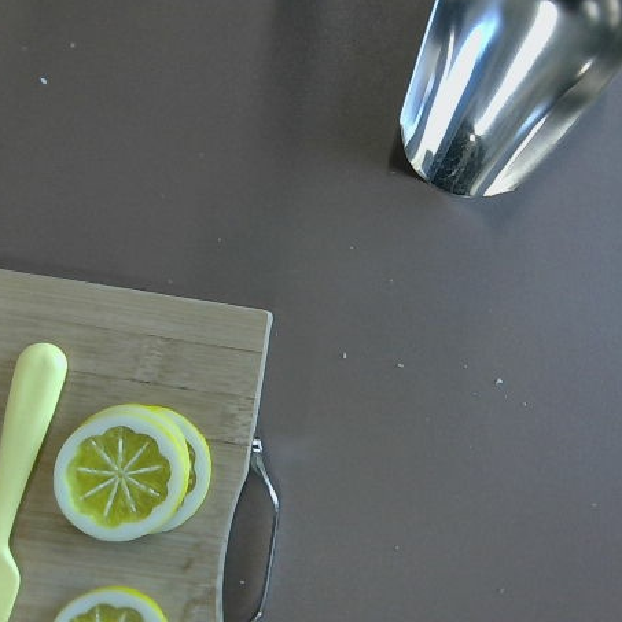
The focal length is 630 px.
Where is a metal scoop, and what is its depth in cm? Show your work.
Pixel: (523, 73)
Opposite edges: (424, 37), (599, 92)
Apparent size = sqrt((599 - 424)^2 + (92 - 37)^2) = 183 px
Physical size ≈ 9.4 cm
Distance from the camera = focal length * physical size / apparent size = 630 * 9.4 / 183 = 32.4 cm
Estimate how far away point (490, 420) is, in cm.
32.7
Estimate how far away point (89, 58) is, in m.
0.323
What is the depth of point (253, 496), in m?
0.317
